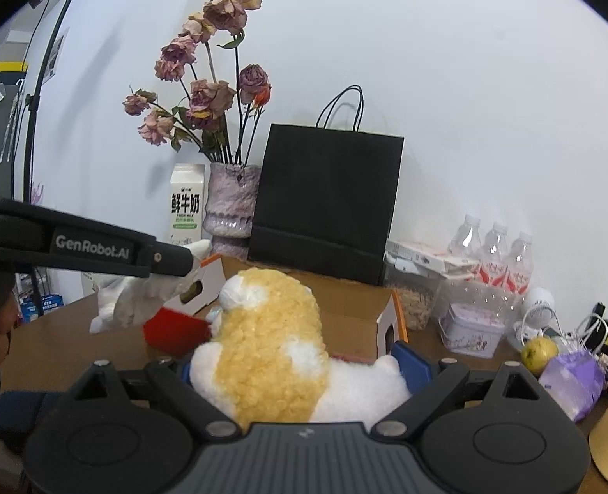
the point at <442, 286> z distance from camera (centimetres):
48.0
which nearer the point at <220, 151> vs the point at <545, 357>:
point at <545, 357>
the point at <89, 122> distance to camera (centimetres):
86.4
